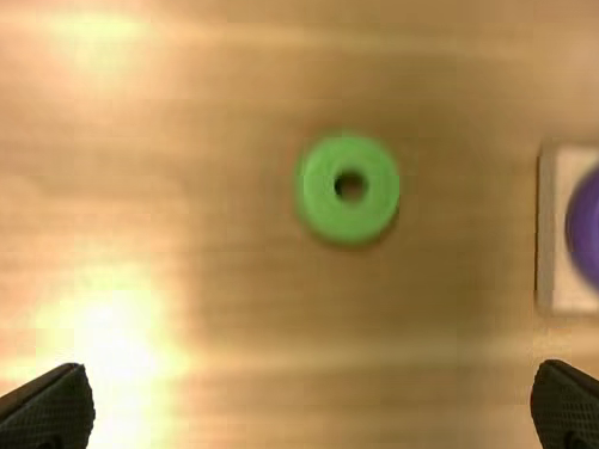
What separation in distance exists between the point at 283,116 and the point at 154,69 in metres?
0.067

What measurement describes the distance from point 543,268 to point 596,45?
0.442ft

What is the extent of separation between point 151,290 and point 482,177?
0.600 ft

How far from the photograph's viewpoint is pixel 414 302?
0.246 meters

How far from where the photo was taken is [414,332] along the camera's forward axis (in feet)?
0.805

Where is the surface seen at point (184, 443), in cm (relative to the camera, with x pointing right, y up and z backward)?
(-5.6, -10.7, -22.7)

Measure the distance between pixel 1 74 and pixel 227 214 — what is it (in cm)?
12.3

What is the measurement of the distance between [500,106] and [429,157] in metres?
0.051

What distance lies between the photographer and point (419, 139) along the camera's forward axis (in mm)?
248

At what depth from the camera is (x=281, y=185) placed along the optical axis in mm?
237

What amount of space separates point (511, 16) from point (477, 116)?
0.201 feet

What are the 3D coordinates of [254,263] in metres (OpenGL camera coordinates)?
(-0.023, -0.019, -0.234)

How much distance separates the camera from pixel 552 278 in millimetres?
238

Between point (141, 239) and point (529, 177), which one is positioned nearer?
point (141, 239)

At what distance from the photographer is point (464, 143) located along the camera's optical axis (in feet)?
0.828

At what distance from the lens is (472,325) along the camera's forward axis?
25.0 cm

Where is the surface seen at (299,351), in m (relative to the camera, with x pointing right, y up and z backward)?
(0.000, -0.065, -0.236)

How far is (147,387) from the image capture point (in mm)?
225

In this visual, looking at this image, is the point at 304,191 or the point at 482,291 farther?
the point at 482,291

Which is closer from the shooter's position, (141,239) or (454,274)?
(141,239)

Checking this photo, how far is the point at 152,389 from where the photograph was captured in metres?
0.225
